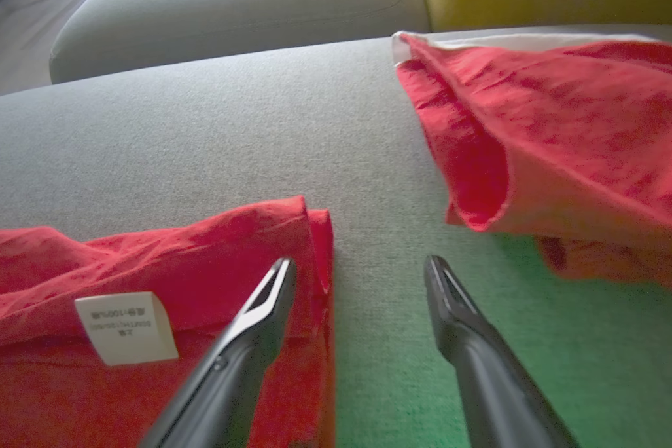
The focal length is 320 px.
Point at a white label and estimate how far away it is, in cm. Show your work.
Position in the image: (125, 321)
Endpoints: (87, 333), (168, 322)
Apparent size = √((168 − 87)² + (333 − 322)²) = 82 px
Real size ≈ 2.8 cm
Distance from the camera = focal length × real size / apparent size = 320 × 2.8 / 82 = 10.9 cm
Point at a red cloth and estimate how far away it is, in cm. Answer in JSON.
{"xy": [602, 145], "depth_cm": 10.1}
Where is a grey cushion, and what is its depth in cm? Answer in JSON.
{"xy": [154, 21], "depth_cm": 42.1}
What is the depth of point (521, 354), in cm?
12.1
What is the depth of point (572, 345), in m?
0.120
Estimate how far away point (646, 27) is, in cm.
28.1
